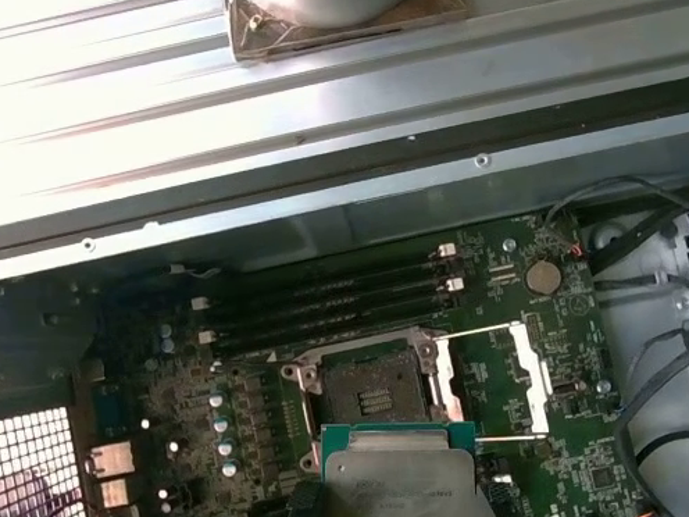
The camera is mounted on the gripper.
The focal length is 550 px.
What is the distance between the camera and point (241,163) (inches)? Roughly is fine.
15 in, roughly.
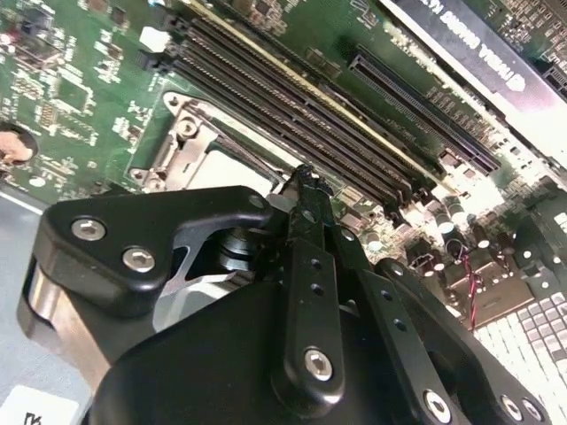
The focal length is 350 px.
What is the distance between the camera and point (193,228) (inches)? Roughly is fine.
4 in, roughly.
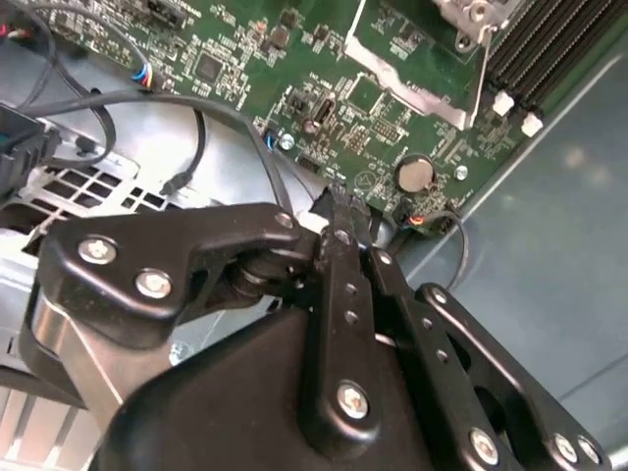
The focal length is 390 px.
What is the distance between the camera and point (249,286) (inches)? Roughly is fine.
4 in, roughly.
